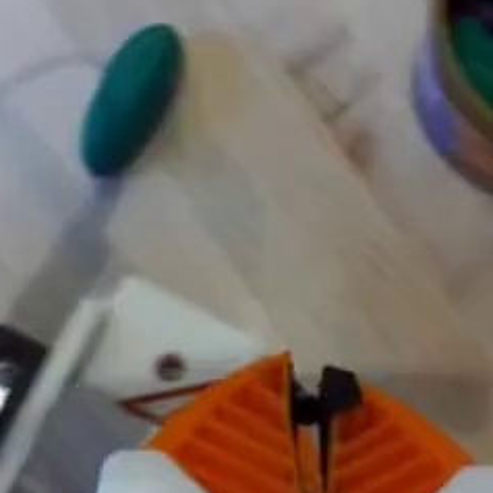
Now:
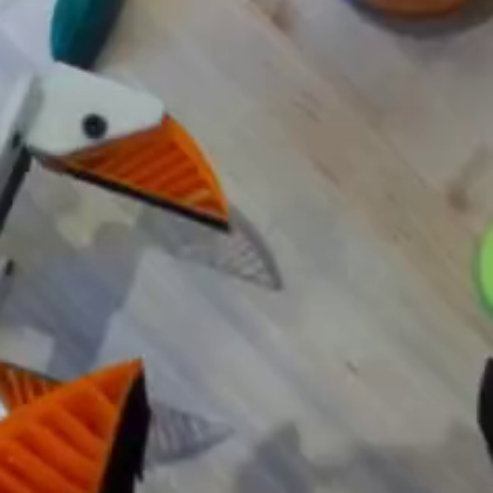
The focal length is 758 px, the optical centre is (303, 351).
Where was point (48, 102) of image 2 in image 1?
[117, 328]
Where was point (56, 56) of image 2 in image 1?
[87, 158]
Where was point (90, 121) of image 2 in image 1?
[166, 362]
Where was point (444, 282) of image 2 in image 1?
out of view
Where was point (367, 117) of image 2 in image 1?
[442, 285]
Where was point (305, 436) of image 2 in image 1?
out of view
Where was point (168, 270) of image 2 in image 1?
hidden
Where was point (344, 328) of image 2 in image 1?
out of view
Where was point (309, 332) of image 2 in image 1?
out of view
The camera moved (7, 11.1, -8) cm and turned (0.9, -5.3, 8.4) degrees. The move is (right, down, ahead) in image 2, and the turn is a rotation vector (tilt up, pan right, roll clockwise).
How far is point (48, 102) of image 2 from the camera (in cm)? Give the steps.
Same point in image 1: (117, 328)
Lens distortion: small
With the camera's turn undone = (117, 328) rotated by (-0.9, 5.3, -8.4) degrees = (189, 362)
Parallax in y = 362 - 102 = 260 px
Pixels from centre = 362 - 351 = 11 px
Depth = (focal length * move down - pixels from centre * move ahead) / parallax = (758 * 11.1 - 11 * (-8)) / 260 = (8413.8 - (-88)) / 260 = 8501.8 / 260 = 32.7 cm
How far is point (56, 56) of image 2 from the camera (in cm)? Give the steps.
Same point in image 1: (87, 158)
Lens distortion: small
With the camera's turn undone = (87, 158) rotated by (-0.9, 5.3, -8.4) degrees = (137, 203)
Parallax in y = 203 - 56 = 147 px
Pixels from centre = 203 - 351 = -148 px
Depth = (focal length * move down - pixels from centre * move ahead) / parallax = (758 * 11.1 - (-148) * (-8)) / 147 = (8413.8 - 1184) / 147 = 7229.8 / 147 = 49.2 cm
